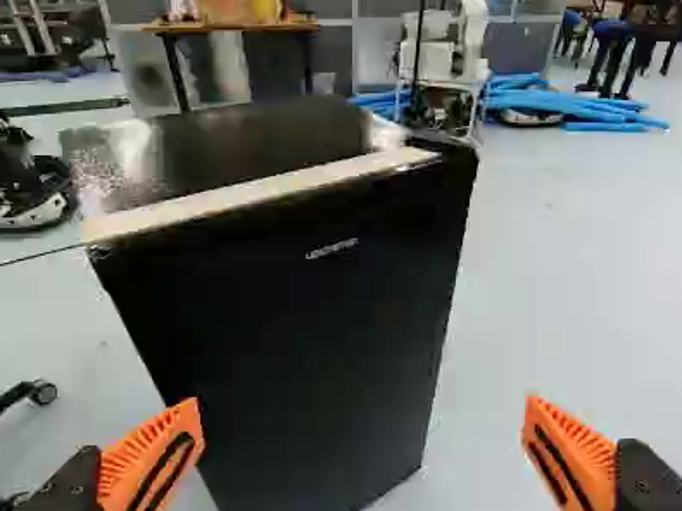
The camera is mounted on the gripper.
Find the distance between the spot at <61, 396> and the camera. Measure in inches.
48.5 in.
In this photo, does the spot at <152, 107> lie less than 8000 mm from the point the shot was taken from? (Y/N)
Y.
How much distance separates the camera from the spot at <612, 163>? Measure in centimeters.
271.9 cm.
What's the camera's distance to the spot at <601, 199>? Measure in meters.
2.275 m.
